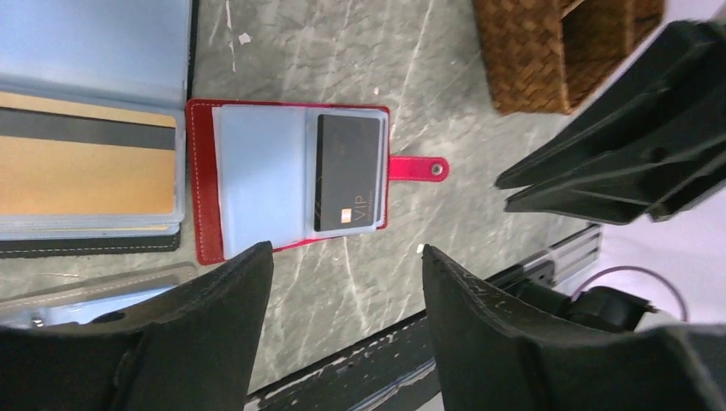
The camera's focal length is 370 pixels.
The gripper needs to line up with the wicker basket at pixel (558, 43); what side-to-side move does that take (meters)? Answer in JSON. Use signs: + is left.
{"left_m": -0.172}

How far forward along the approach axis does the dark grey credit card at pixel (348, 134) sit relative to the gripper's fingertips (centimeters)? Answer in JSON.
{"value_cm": 13.6}

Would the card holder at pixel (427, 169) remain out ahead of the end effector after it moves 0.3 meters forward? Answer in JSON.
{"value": false}

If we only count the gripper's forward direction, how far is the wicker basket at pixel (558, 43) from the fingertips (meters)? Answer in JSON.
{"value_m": 0.228}

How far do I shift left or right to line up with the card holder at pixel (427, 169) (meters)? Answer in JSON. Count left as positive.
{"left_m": -0.065}

